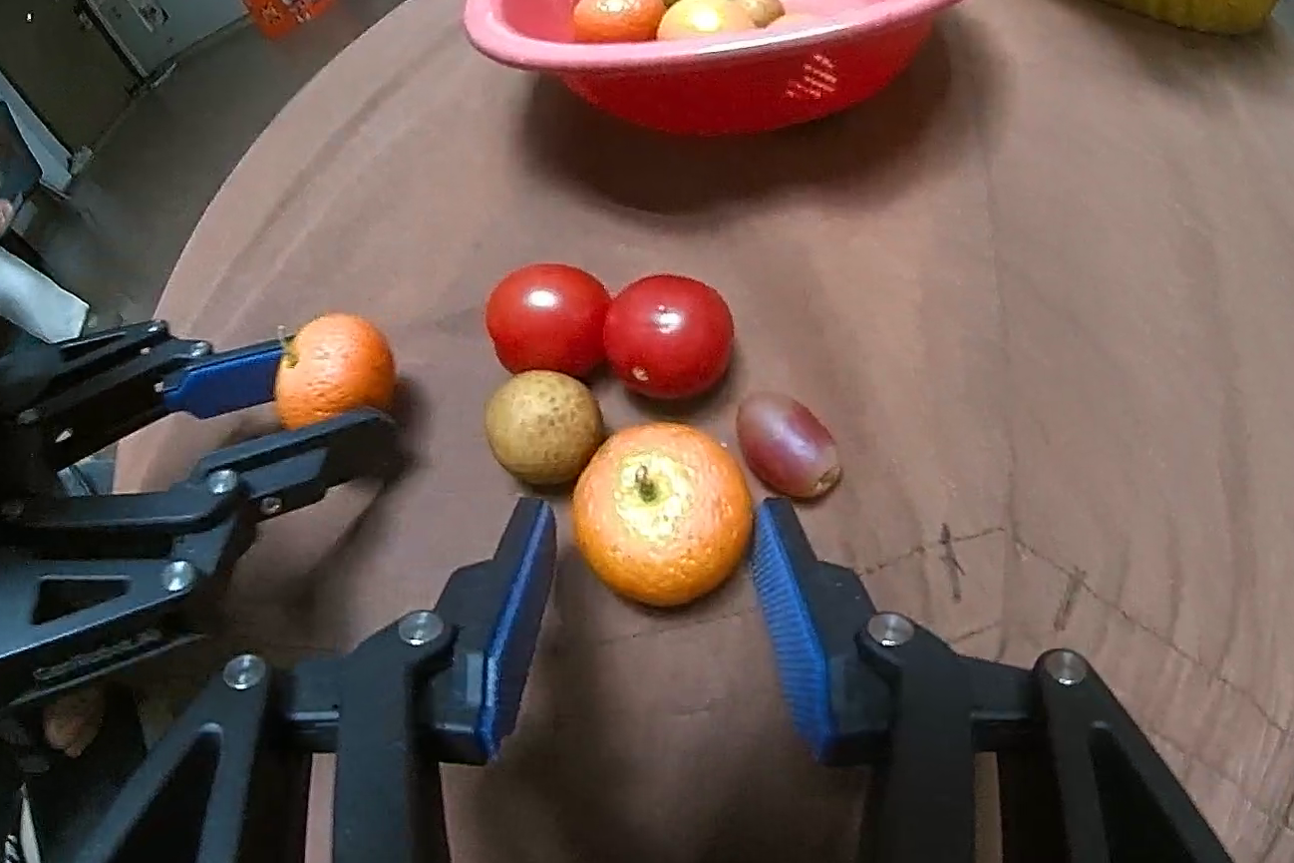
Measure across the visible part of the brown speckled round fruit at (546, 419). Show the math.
True span: about 2.7 cm
Edge pixels: (508, 472), (576, 379)
Span in pixels = sqrt((576 - 508)^2 + (472 - 379)^2) = 115 px
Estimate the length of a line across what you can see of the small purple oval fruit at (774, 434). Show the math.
True span: about 2.8 cm
Edge pixels: (743, 401), (829, 493)
Span in pixels = sqrt((829 - 743)^2 + (493 - 401)^2) = 126 px
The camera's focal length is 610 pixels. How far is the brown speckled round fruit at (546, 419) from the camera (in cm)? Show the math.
Distance from the camera = focal length * true span / span in pixels = 610 * 2.7 / 115 = 14.3 cm
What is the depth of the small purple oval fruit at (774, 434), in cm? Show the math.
Distance from the camera = focal length * true span / span in pixels = 610 * 2.8 / 126 = 13.6 cm
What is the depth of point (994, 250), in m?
0.149
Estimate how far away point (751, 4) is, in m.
0.206
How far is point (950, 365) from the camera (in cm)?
13.6
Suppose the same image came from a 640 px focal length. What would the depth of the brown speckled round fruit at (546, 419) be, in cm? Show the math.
Distance from the camera = focal length * true span / span in pixels = 640 * 2.7 / 115 = 15.0 cm
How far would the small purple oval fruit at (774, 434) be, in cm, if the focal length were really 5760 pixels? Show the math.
Distance from the camera = focal length * true span / span in pixels = 5760 * 2.8 / 126 = 128.0 cm
